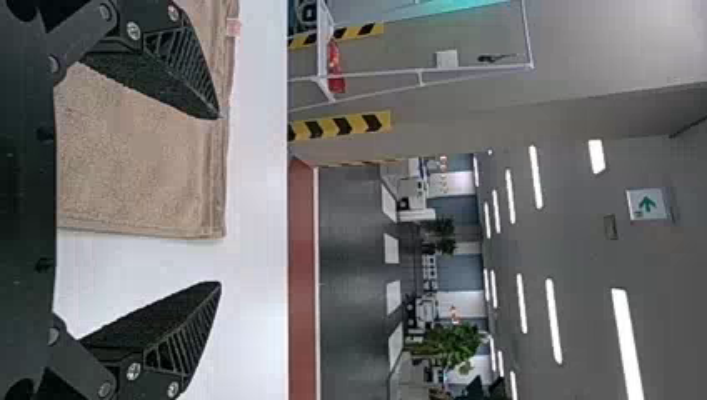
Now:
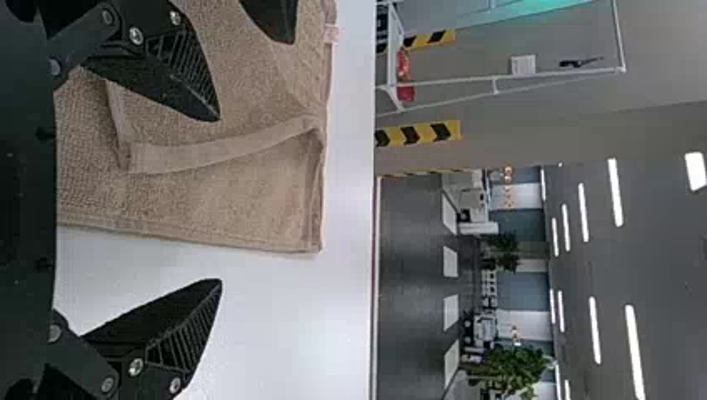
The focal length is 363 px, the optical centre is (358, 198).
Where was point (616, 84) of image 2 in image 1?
[528, 78]
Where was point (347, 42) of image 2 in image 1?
[253, 35]
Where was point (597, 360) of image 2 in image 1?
[524, 331]
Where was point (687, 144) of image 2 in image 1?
[590, 132]
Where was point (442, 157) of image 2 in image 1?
[375, 147]
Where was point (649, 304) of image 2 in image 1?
[566, 276]
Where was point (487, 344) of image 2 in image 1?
[428, 324]
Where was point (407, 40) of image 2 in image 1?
[338, 32]
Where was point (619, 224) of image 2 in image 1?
[539, 206]
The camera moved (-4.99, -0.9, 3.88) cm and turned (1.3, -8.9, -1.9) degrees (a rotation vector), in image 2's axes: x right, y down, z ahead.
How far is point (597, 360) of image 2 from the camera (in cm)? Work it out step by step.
In image 1: (524, 331)
Lens distortion: small
Without the rotation = (524, 331) rotated by (-1.3, 8.9, 1.9) degrees = (595, 360)
Shift in x = 595 − 597 = -2 px, too small to triangulate
Depth by eye ≈ 708.7 cm
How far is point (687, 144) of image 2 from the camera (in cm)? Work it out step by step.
In image 1: (590, 132)
Lens distortion: small
Without the rotation = (590, 132) rotated by (-1.3, 8.9, 1.9) degrees = (680, 142)
Shift in x = 680 − 687 = -7 px, too small to triangulate
Depth by eye ≈ 216.6 cm
